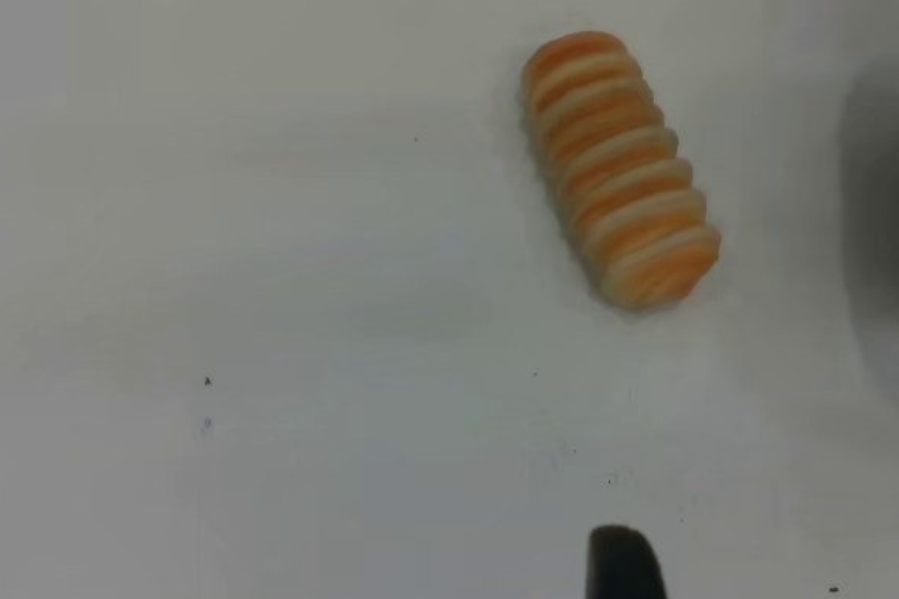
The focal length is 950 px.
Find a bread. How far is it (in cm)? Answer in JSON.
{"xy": [621, 169], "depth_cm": 45.2}
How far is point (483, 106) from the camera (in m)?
0.508
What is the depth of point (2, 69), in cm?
50.2
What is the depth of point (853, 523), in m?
0.440
